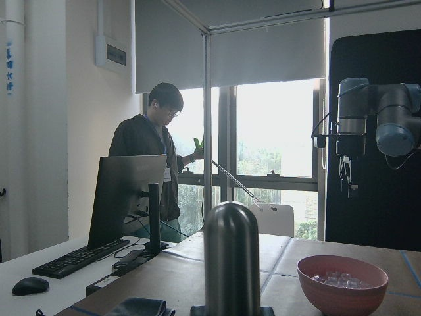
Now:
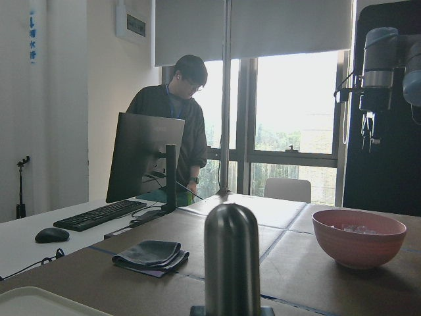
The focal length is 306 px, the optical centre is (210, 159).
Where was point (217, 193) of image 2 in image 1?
[201, 228]
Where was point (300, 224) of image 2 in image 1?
[285, 266]
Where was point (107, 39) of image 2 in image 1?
[87, 69]
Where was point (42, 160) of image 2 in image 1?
[19, 193]
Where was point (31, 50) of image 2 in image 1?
[8, 81]
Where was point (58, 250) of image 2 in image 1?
[38, 311]
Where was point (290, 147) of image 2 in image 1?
[271, 172]
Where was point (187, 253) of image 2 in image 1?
[173, 312]
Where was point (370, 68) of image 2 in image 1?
[344, 116]
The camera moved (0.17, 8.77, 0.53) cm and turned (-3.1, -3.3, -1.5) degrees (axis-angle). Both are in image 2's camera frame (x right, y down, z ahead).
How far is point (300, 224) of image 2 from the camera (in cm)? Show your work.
In image 1: (285, 266)
Lens distortion: small
With the camera's turn undone = (285, 266) rotated by (3.1, 3.3, 1.5) degrees = (300, 251)
Disparity in y = 251 - 224 = 27 px
Pixels from centre = 251 - 159 = 92 px
Depth = (focal length * move down - pixels from centre * move ahead) / disparity = (306 * 8.77 - 92 * 0.53) / 27 = (2683.62 - 48.76) / 27 = 2634.86 / 27 = 97.6 cm
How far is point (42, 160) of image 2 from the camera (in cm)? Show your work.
In image 1: (19, 193)
Lens distortion: small
With the camera's turn undone = (19, 193) rotated by (3.1, 3.3, 1.5) degrees = (43, 171)
Disparity in y = 171 - 160 = 11 px
Pixels from centre = 171 - 159 = 12 px
Depth = (focal length * move down - pixels from centre * move ahead) / disparity = (306 * 8.77 - 12 * 0.53) / 11 = (2683.62 - 6.36) / 11 = 2677.26 / 11 = 243.4 cm
